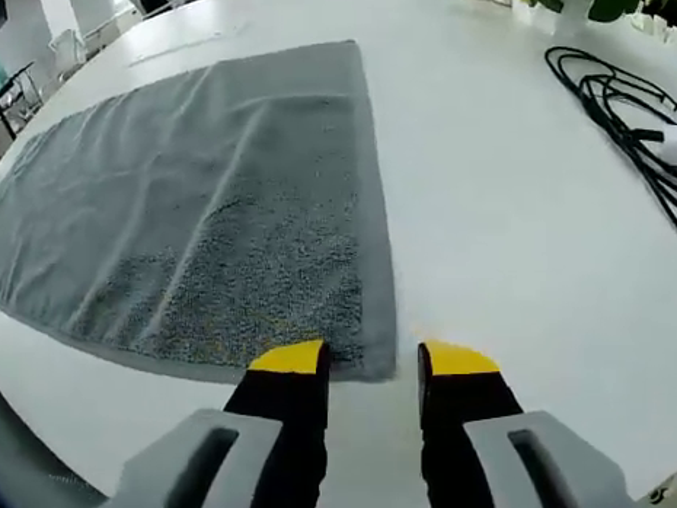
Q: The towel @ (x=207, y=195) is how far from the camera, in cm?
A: 19.3cm from the camera.
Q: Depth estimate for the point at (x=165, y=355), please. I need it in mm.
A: 140mm.
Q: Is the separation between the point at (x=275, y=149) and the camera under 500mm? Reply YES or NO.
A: YES
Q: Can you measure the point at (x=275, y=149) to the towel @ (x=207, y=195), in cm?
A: Just about 5.9cm.
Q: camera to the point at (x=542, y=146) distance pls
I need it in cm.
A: Roughly 18.3cm from the viewpoint.
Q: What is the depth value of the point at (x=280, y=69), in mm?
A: Approximately 279mm.
